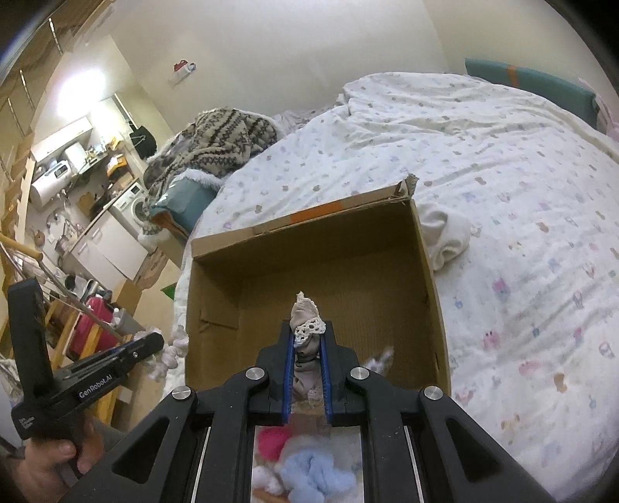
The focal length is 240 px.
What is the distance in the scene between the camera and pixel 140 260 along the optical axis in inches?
91.11

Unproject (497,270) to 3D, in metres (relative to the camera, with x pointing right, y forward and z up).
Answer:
(0.255, 0.245, -0.002)

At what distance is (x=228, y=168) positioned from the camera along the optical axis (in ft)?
2.48

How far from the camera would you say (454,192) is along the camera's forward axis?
0.37 metres

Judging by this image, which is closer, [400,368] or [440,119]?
[400,368]

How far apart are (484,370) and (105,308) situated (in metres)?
2.24

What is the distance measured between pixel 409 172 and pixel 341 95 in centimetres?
95.0

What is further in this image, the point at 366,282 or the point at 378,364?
the point at 366,282

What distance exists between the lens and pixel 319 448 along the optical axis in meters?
0.18

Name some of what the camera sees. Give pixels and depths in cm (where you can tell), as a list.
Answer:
- cream sock (445, 236): 26.8 cm
- beige lace-trimmed scrunchie (306, 317)

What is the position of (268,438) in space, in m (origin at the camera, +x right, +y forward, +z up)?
(-0.044, 0.211, -0.187)

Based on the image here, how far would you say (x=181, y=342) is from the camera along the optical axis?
213 mm

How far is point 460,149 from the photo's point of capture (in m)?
0.48

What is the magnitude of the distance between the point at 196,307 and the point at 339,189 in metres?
0.42

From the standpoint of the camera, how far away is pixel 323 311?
1.008 feet

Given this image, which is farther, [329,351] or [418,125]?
[418,125]

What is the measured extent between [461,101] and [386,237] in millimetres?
947

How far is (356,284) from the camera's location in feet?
0.99
